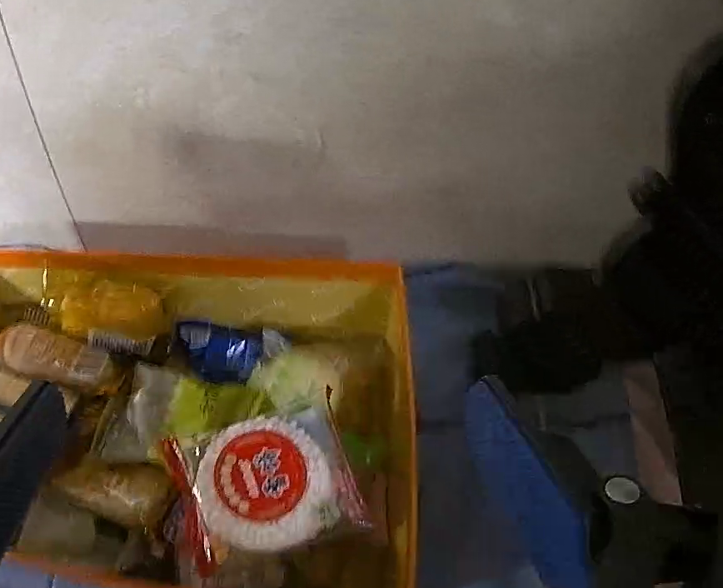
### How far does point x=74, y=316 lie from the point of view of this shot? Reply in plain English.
About 317 millimeters.

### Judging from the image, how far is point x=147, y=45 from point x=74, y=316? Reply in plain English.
It comes to 191 millimeters.

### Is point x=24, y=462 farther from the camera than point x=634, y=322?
No.

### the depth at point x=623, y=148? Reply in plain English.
Roughly 310 millimeters from the viewpoint.

